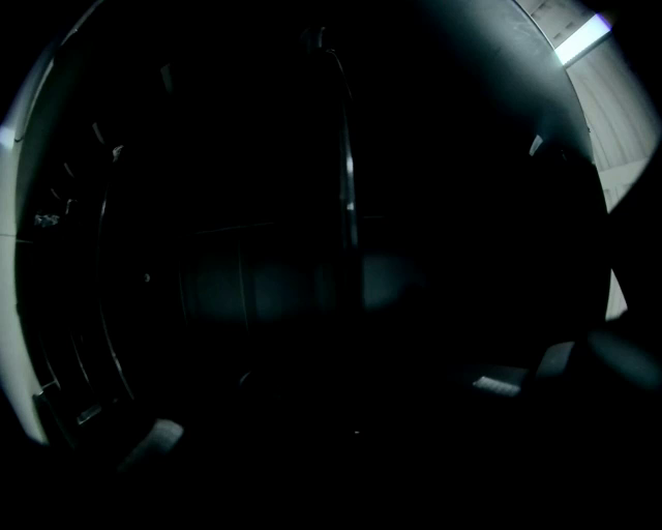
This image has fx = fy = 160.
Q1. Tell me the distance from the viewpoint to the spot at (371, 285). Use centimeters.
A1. 29.5

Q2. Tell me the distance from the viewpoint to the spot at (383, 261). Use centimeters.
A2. 30.2

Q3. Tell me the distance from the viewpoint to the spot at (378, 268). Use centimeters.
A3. 29.9

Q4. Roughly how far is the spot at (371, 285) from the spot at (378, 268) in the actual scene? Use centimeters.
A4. 3.5

